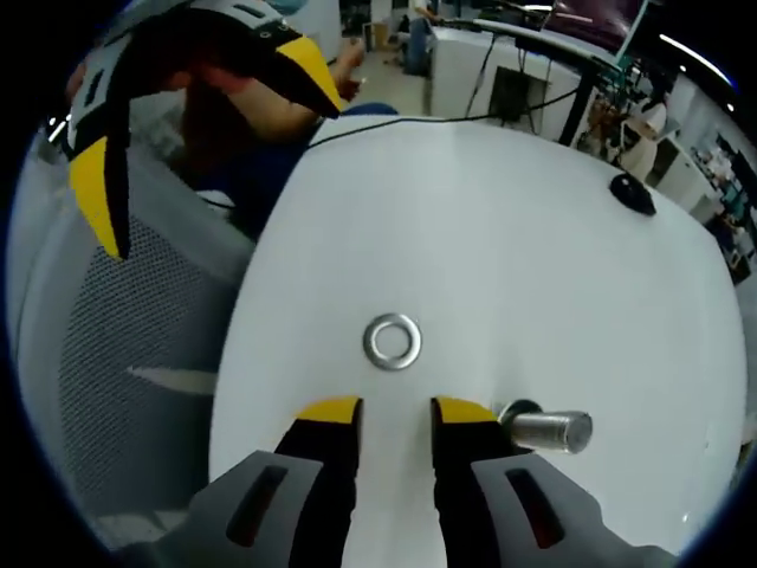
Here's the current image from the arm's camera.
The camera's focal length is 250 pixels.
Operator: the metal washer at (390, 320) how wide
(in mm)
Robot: approximately 36 mm
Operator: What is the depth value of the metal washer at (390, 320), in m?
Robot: approximately 0.162 m
